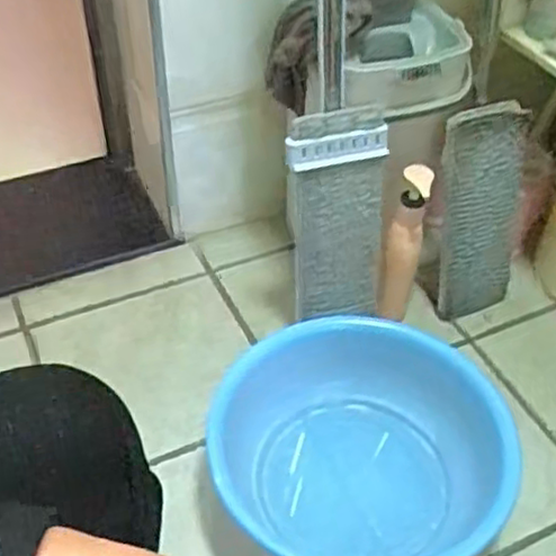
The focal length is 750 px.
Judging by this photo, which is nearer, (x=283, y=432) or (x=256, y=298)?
(x=283, y=432)

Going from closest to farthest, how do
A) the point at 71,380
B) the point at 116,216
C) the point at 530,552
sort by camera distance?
the point at 71,380, the point at 530,552, the point at 116,216

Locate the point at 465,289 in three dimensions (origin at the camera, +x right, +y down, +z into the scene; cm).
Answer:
(29.6, 1.9, 117.8)

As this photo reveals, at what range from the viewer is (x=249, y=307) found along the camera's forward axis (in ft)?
3.787

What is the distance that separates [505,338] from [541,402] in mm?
121

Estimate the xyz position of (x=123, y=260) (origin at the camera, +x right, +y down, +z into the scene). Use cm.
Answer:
(-25.8, -2.9, 125.6)

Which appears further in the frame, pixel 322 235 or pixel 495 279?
pixel 495 279

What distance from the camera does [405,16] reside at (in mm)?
1070

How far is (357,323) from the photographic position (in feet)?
3.253

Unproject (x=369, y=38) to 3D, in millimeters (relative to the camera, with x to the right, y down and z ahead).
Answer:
(129, -334, 1063)

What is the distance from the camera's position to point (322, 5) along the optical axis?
0.932 metres

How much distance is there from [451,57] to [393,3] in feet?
0.395

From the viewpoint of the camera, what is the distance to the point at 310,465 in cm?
101.7

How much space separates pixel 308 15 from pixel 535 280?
569 mm

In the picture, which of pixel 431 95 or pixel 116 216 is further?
pixel 116 216

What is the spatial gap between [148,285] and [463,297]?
498 millimetres

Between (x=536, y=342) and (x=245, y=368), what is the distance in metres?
0.476

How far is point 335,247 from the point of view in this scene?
1.064 meters

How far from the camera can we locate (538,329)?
1.166 metres

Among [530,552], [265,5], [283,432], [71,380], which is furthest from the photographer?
[265,5]

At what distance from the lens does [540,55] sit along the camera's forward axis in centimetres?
101.7

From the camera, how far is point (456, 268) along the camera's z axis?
1.180 meters

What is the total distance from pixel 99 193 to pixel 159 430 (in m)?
0.573
